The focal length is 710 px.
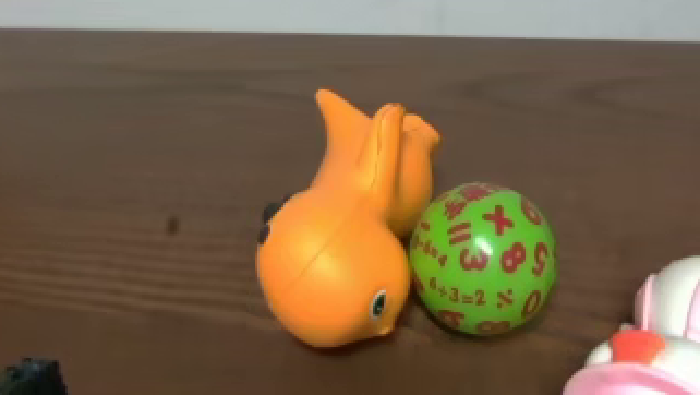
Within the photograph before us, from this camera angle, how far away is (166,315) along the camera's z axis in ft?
1.176

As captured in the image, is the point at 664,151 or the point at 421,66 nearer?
the point at 664,151

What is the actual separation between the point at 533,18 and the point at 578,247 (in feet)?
0.941

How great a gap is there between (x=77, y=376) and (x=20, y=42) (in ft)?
1.492

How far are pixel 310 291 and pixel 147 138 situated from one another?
0.258 metres

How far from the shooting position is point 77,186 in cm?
46.1

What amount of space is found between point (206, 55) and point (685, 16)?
0.412 metres

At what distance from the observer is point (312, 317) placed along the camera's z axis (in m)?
0.300

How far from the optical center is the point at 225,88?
56.7 cm

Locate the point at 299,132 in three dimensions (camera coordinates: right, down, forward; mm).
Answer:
(-34, -47, 499)

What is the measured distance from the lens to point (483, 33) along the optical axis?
0.615 m

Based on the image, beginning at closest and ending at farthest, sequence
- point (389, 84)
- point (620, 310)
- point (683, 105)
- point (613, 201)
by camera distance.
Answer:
point (620, 310), point (613, 201), point (683, 105), point (389, 84)

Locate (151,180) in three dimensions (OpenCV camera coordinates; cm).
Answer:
(-12.6, -1.2, 46.0)

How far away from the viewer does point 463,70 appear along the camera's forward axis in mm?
563

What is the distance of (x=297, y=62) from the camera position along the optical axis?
1.960 feet

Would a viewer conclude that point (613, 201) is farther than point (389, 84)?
No

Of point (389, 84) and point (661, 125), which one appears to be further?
point (389, 84)

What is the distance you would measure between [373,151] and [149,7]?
0.417 metres

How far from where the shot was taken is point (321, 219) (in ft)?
1.014

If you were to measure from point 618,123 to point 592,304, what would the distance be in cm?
18.5

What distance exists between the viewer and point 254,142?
492 millimetres

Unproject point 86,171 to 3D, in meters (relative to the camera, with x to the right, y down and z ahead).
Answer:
(-0.173, -0.018, 0.476)

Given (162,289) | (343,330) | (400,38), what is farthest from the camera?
(400,38)
